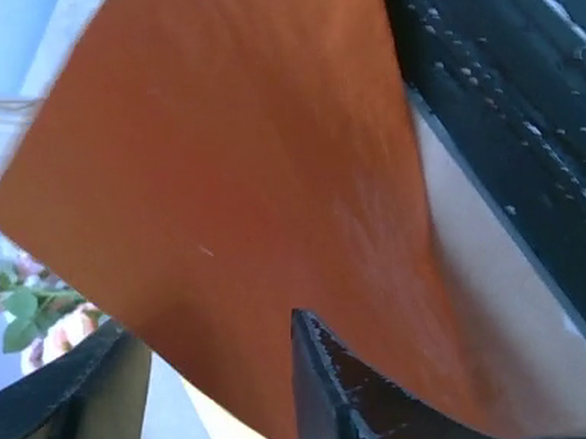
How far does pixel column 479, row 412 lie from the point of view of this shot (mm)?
370 mm.

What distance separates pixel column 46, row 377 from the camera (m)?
0.094 m.

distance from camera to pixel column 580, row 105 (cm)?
33.2 cm.

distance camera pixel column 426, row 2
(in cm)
39.9 cm.

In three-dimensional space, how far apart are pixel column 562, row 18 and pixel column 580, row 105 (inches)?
2.0 in.

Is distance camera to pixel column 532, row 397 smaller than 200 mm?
Nope.

